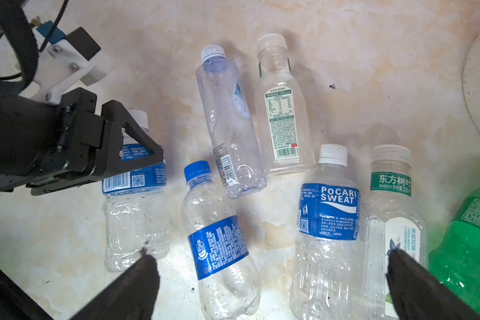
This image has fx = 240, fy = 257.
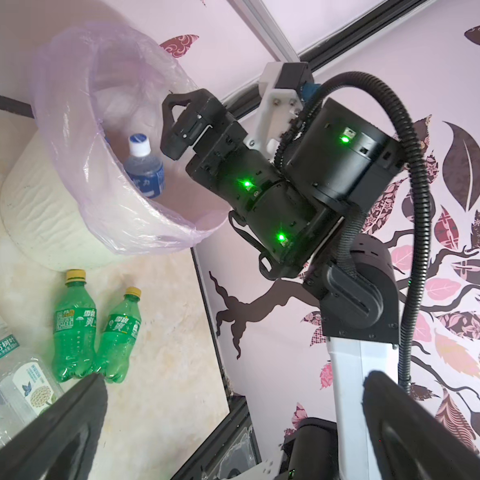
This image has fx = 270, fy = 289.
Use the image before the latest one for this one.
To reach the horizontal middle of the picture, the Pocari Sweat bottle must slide left.
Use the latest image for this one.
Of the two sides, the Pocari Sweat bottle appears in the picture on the left.
